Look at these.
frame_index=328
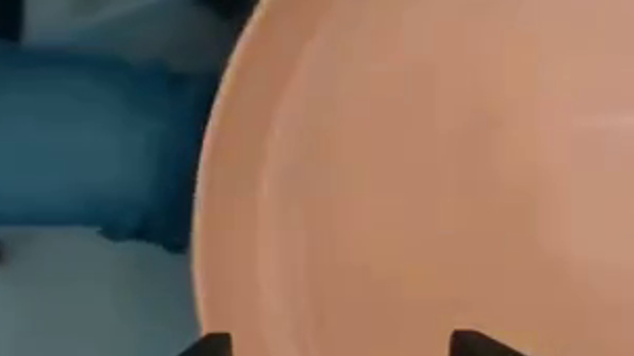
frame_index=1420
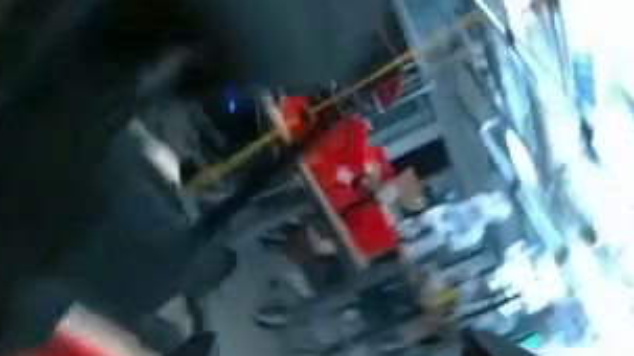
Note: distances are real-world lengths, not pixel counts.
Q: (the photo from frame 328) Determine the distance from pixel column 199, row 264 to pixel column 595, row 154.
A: roughly 120 mm
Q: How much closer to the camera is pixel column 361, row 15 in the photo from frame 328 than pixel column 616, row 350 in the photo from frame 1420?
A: 3743 mm
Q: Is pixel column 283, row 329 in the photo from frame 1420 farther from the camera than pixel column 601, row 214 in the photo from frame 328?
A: yes
